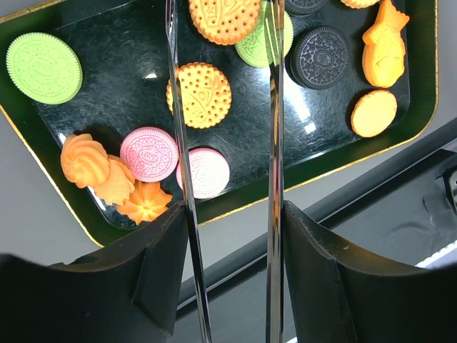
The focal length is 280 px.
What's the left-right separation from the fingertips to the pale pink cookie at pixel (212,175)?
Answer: Left by 1.9 centimetres
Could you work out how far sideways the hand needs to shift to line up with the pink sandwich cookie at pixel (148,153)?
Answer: Left by 6.8 centimetres
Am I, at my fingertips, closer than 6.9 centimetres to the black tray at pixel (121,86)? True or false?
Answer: False
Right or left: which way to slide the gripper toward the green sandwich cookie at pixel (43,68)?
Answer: Left
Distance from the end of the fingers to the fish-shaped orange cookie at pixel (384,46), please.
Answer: Roughly 18.1 centimetres
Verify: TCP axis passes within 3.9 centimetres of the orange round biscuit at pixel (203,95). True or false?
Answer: True
